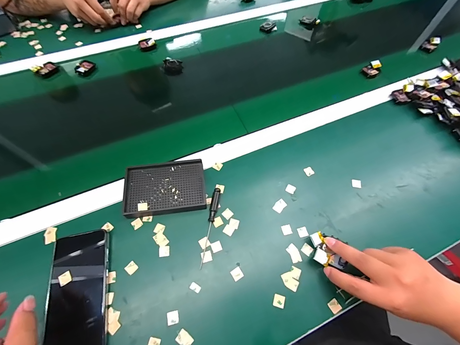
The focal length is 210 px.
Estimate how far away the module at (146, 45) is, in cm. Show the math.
Edges: (139, 47), (155, 42)
True size across the view: about 4.8 cm
Apparent size = sqrt((155 - 139)^2 + (47 - 42)^2) = 17 px
Depth = focal length * true size / apparent size = 210 * 4.8 / 17 = 59.3 cm
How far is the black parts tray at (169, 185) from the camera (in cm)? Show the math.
Edges: (123, 193), (204, 183)
True size across the view: about 14.5 cm
Apparent size = sqrt((204 - 123)^2 + (193 - 183)^2) = 82 px
Depth = focal length * true size / apparent size = 210 * 14.5 / 82 = 37.1 cm
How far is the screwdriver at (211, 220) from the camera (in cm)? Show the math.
Edges: (218, 187), (200, 269)
True size across the view: about 14.0 cm
Apparent size = sqrt((218 - 200)^2 + (269 - 187)^2) = 84 px
Depth = focal length * true size / apparent size = 210 * 14.0 / 84 = 35.0 cm
